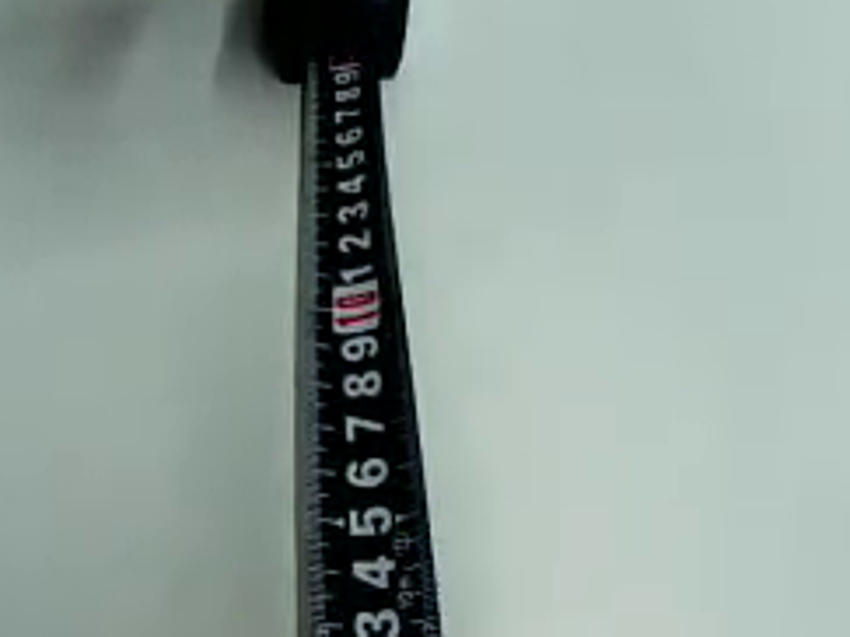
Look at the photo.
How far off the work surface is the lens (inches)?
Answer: 5.6
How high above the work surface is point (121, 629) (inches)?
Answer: 0.0
